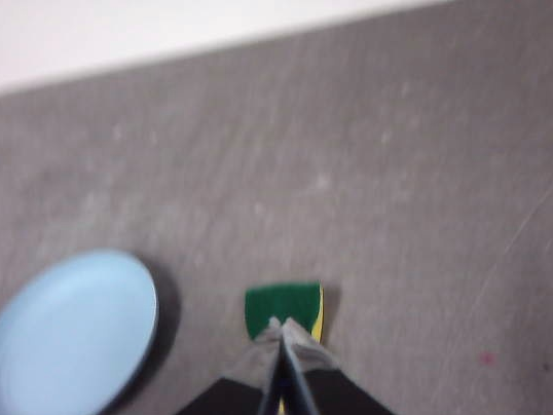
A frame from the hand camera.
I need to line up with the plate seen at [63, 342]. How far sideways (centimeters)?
Left 22.4 centimetres.
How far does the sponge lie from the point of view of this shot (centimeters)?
38.3 centimetres.
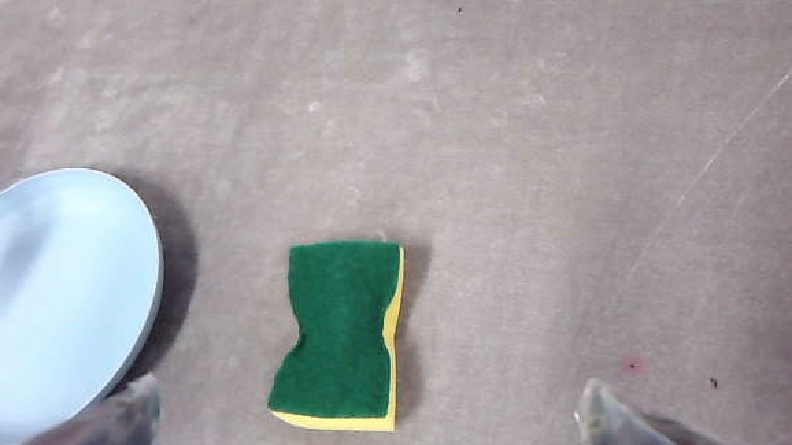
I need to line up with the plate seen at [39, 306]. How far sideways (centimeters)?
Left 23.7 centimetres.
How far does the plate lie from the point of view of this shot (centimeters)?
43.7 centimetres.
